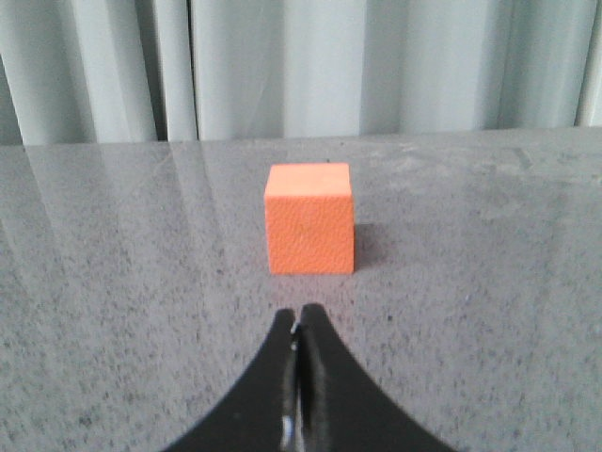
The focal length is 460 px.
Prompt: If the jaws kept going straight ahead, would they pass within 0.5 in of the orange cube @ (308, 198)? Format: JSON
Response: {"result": false}

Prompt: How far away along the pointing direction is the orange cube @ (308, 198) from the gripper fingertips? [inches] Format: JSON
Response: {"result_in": 7.4}

